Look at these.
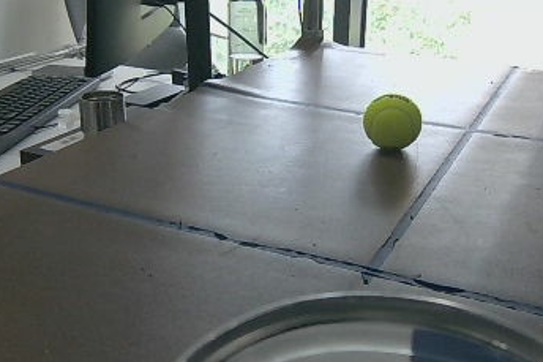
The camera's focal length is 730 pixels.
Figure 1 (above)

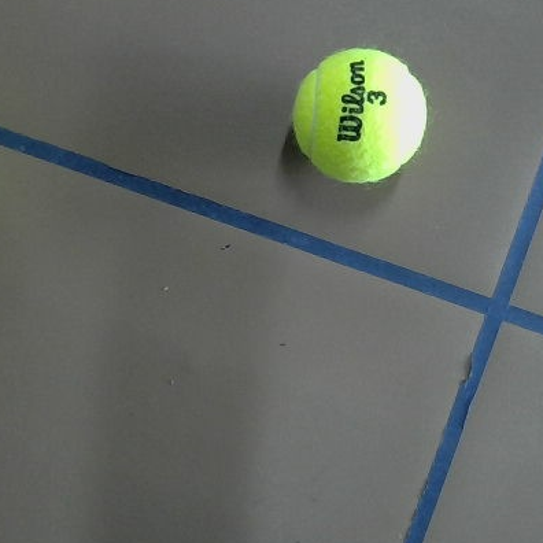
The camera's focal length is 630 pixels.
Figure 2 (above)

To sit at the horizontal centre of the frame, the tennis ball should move left.
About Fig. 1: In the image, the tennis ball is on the right.
